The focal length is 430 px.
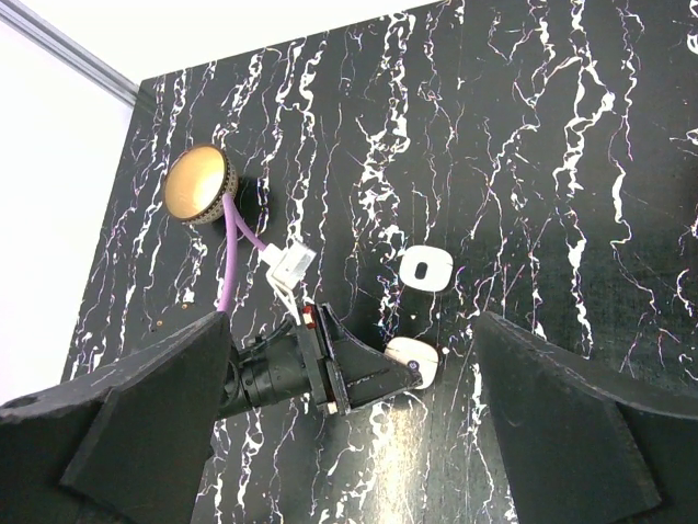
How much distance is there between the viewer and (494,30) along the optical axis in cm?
50.8

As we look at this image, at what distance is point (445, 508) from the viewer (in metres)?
0.390

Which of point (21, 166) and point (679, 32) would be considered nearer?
point (679, 32)

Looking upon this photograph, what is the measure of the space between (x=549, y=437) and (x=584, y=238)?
365mm

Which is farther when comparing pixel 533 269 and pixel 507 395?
pixel 533 269

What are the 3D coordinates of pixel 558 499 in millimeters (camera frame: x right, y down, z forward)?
(44, 49, 87)

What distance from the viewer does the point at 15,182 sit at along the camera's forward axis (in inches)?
25.72

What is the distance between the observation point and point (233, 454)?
1.644 feet

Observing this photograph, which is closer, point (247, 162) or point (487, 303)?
point (487, 303)

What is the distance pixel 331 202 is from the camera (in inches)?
21.28

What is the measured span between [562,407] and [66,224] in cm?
81.7

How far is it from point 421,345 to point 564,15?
0.399 meters

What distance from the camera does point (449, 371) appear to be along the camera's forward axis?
1.387 ft

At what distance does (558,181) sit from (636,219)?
79 mm

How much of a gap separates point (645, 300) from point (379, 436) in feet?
0.911

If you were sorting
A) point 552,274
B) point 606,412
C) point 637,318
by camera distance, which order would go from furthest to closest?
point 552,274 > point 637,318 > point 606,412

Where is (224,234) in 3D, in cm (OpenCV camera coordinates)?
(-17.5, -3.9, 60.5)

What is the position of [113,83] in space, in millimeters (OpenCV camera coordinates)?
(-426, -322, 778)

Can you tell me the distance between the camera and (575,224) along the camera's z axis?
1.345ft

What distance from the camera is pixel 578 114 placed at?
0.438 m

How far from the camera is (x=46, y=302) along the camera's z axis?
0.685 m

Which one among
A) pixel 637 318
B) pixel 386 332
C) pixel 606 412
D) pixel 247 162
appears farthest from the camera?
pixel 247 162

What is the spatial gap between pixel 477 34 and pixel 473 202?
0.219 meters
